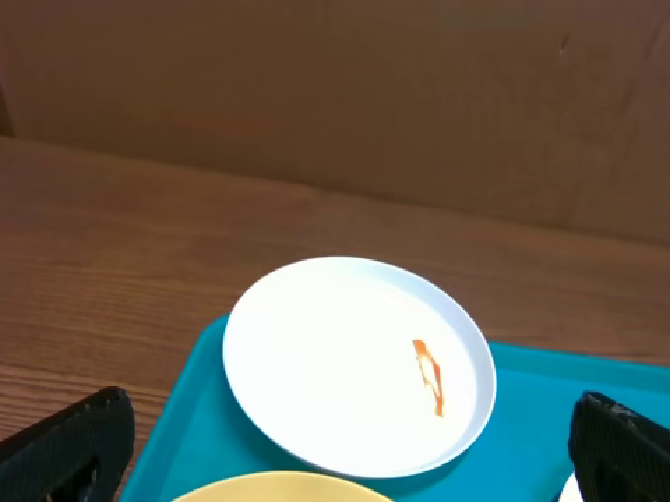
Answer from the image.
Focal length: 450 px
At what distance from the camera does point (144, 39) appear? It's 56.0 cm away.
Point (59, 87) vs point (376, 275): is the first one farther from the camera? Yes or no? Yes.
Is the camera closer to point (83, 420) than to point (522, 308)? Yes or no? Yes.
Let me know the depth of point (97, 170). The camera is 56.9 cm from point (97, 170).
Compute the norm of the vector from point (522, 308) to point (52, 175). Roughly 54.8 cm in a straight line.
